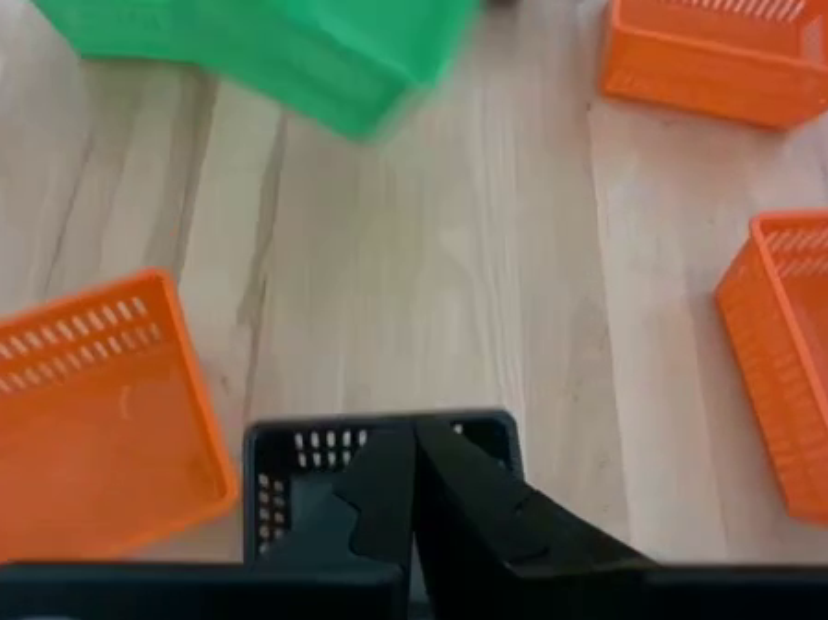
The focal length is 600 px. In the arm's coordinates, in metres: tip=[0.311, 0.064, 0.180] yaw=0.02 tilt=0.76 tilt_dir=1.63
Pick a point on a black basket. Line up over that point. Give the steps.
Black basket: at (299, 451)
Where the gripper would land: (388, 532)
Gap right in the picture ≈ -0.036 m
Gap up in the picture ≈ 0.028 m
Picture right, in the arm's axes = (cos(yaw), sin(yaw)) = (cos(0.02), sin(0.02)) = (1.000, 0.020)
Picture up, in the arm's axes = (-sin(yaw), cos(yaw)) = (-0.020, 1.000)
Move = gap right × picture right + gap up × picture up = -0.036 × (1.000, 0.020) + 0.028 × (-0.020, 1.000) = (-0.037, 0.027) m
Target = tip + move = (0.311, 0.064) + (-0.037, 0.027) = (0.274, 0.091) m
Length of the move = √((-0.037)² + 0.027²) = 0.046 m
Lined up before the move (within 0.02 m)? 0.046 ≥ 0.02, so no
